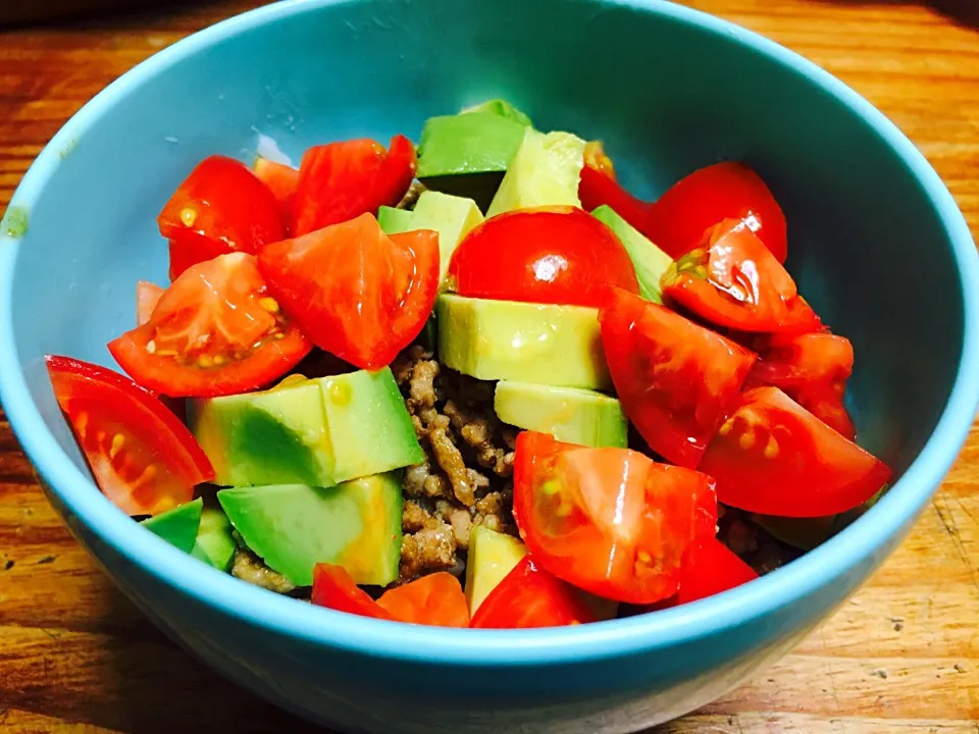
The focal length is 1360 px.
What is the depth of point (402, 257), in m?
0.20
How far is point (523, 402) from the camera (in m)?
0.19
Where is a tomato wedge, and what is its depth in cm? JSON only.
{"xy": [607, 517], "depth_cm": 18.0}
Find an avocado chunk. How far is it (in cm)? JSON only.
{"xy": [308, 430], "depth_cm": 18.8}
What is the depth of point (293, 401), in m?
0.19
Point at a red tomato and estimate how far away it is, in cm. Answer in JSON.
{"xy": [213, 334], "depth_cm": 20.2}
